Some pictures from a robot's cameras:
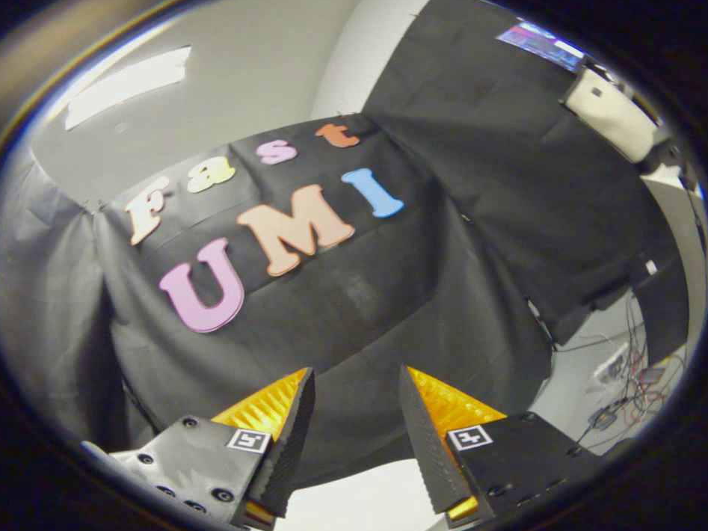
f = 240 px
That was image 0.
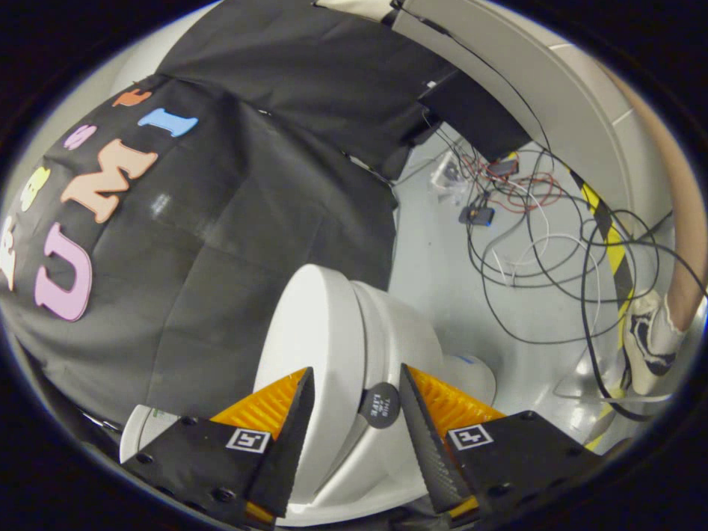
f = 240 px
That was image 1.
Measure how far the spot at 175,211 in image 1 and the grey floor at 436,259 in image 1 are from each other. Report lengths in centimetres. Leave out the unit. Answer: 85.8
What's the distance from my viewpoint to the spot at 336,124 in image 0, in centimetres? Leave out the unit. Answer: 125.9
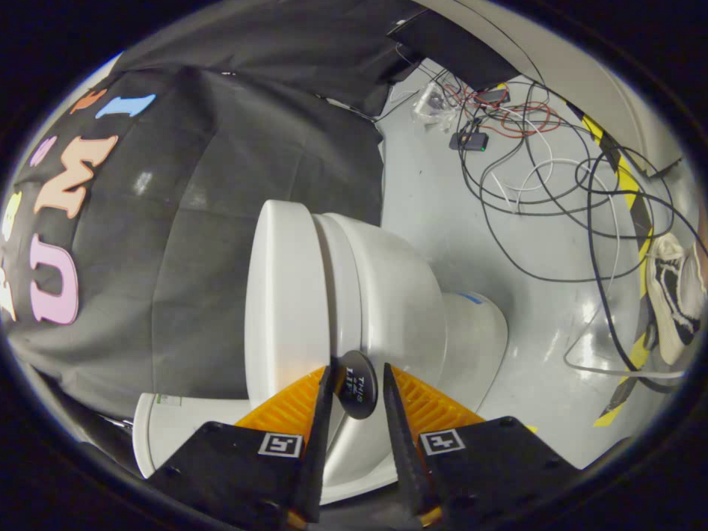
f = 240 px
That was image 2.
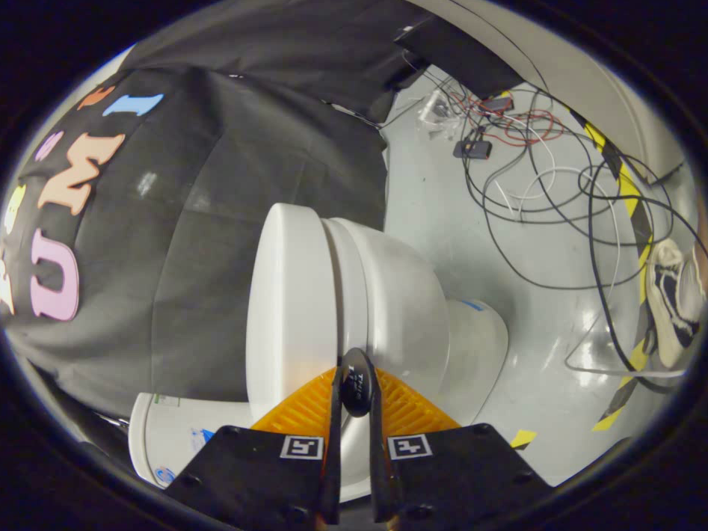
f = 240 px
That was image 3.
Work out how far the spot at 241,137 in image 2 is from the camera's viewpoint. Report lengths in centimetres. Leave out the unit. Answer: 67.9
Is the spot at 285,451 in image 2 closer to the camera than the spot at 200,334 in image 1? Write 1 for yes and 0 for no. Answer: 1
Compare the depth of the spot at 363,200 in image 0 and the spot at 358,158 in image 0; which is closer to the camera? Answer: spot at 363,200 in image 0
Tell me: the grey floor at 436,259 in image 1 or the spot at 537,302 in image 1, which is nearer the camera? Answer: spot at 537,302 in image 1
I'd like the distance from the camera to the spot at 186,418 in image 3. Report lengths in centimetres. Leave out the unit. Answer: 29.2
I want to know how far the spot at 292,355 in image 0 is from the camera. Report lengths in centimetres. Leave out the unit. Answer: 65.3
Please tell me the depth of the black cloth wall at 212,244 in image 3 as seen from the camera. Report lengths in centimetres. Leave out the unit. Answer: 61.9
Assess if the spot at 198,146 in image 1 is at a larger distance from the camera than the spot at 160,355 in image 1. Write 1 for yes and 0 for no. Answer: 1
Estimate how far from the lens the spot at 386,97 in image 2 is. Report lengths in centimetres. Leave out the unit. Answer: 94.4
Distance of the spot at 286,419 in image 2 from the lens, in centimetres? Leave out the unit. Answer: 8.1
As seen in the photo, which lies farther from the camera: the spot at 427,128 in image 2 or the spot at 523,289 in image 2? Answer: spot at 427,128 in image 2
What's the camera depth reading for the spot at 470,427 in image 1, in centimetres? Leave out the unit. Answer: 6.2
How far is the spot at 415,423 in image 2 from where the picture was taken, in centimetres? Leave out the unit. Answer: 7.8
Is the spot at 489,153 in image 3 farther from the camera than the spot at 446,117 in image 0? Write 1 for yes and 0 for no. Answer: 0
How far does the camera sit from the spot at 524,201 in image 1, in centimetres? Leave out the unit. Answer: 48.0
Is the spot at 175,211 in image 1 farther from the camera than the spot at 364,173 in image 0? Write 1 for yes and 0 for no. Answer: 0
